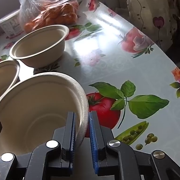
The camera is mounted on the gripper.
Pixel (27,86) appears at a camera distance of 17.9 cm.
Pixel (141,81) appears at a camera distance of 20.1 cm.
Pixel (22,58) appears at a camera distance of 22.9 cm.
